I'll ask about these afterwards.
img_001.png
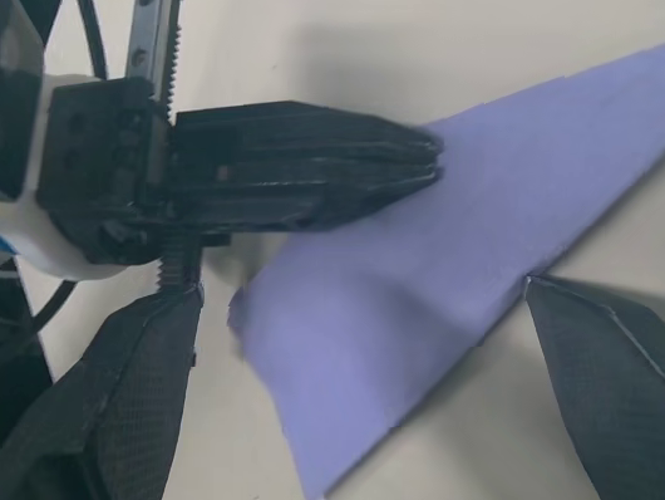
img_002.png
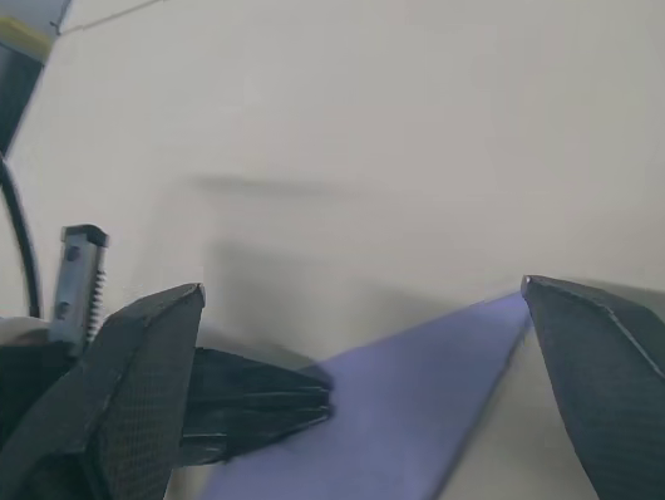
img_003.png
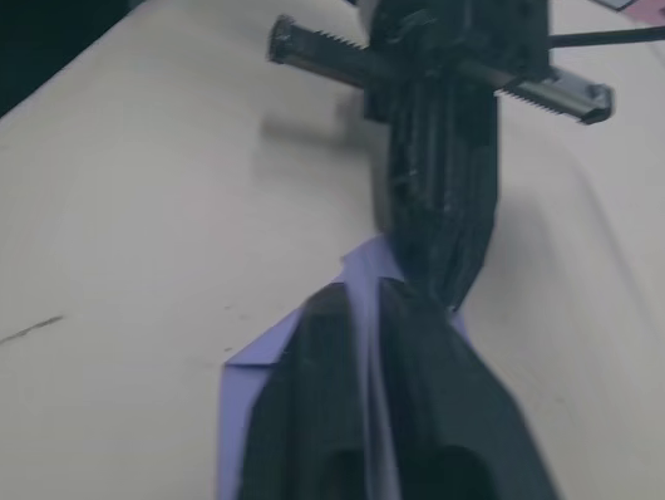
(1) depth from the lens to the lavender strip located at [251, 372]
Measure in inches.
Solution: 4.7in
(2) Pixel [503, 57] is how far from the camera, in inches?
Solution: 5.4in
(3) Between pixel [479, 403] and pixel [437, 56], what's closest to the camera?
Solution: pixel [479, 403]
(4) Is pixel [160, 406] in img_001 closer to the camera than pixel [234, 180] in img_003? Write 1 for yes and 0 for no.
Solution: 1
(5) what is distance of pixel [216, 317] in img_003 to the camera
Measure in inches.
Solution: 4.8in
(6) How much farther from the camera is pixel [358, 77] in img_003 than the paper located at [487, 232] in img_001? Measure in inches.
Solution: 1.6in
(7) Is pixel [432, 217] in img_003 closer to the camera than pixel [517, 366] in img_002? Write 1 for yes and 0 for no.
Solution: 0
